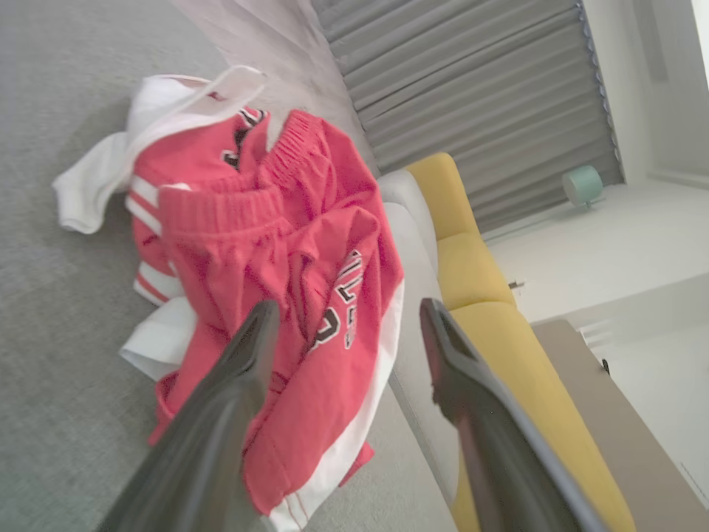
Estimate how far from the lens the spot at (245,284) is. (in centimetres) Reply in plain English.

Measured from the camera, the spot at (245,284) is 15.4 centimetres away.

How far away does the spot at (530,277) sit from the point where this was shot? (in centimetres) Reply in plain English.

The spot at (530,277) appears at a camera distance of 237.3 centimetres.

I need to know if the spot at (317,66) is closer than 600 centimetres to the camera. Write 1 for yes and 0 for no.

1

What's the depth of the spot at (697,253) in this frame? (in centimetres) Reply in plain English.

The camera is separated from the spot at (697,253) by 184.3 centimetres.

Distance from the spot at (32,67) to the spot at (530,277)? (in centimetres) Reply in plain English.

A straight line from the spot at (530,277) to the spot at (32,67) would be 257.1 centimetres long.

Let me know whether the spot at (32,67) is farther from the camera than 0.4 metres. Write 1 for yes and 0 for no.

0

